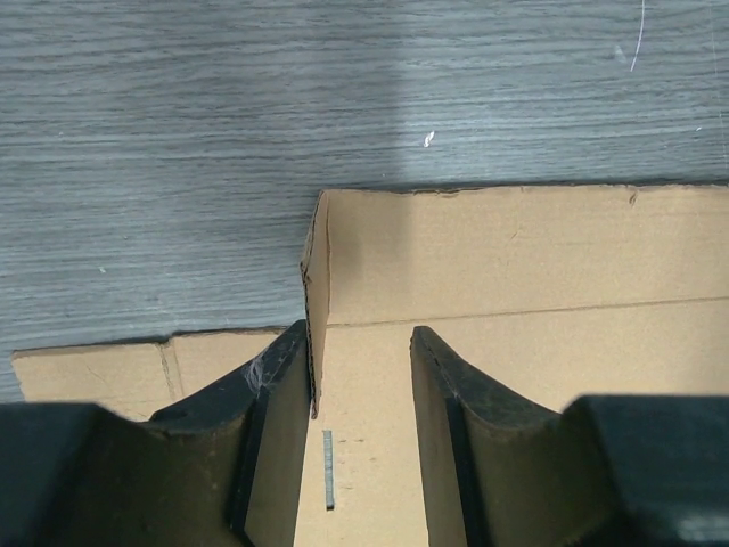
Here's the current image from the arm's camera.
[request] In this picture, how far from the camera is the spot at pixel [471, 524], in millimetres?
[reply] It's about 70 millimetres away.
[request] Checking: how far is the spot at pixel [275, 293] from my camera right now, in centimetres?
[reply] 18.2 centimetres.
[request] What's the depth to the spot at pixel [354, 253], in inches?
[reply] The depth is 7.1 inches.
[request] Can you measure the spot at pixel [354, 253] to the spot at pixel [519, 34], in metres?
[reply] 0.098 metres or so.
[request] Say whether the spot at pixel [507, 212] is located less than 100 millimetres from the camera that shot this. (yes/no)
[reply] no
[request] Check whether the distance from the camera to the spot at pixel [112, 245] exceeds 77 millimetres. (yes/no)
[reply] yes
